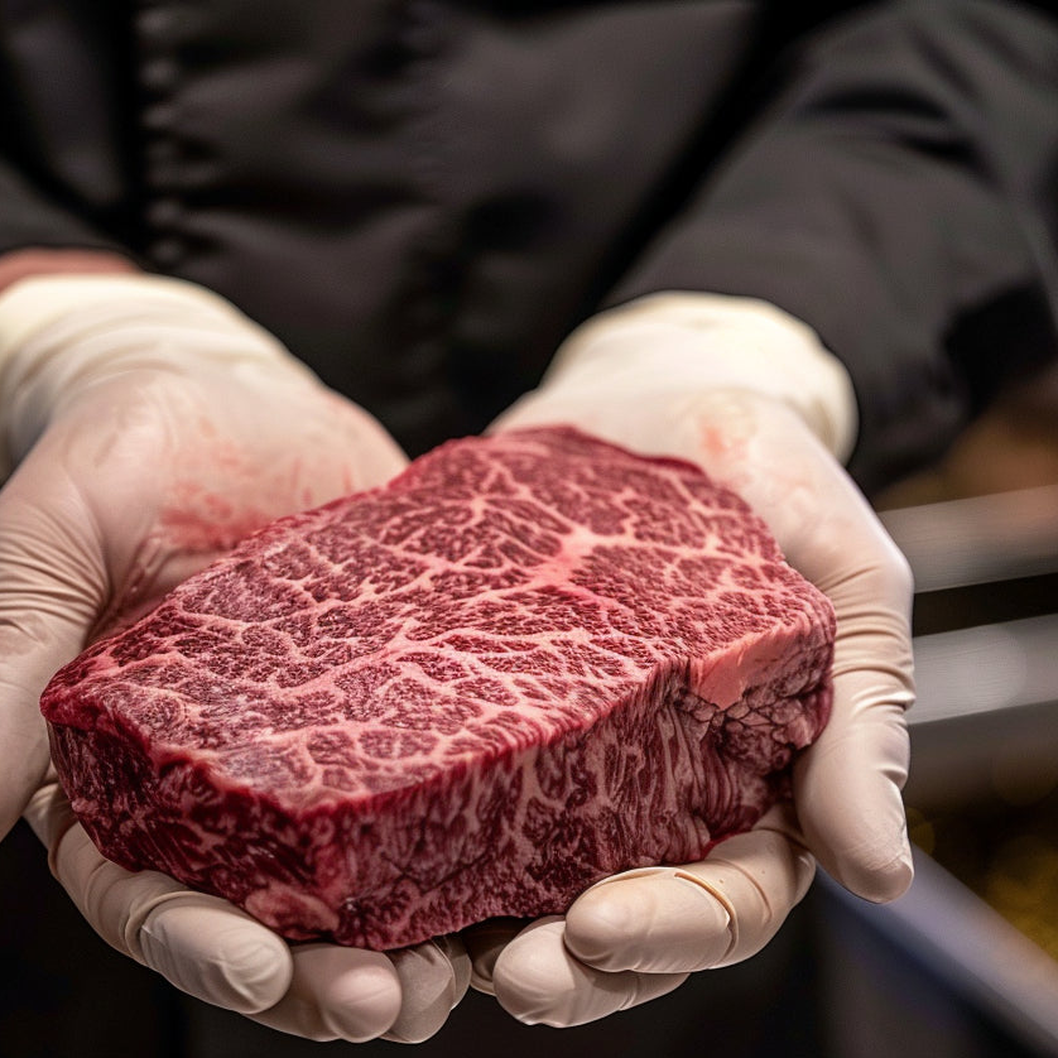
The true length of the raw steak, not its pixel size, is 6.3 in.
The photo places the latex glove seen at <95, 553> at a depth of 16.8 in.
The depth at the raw steak is 15.7 in.
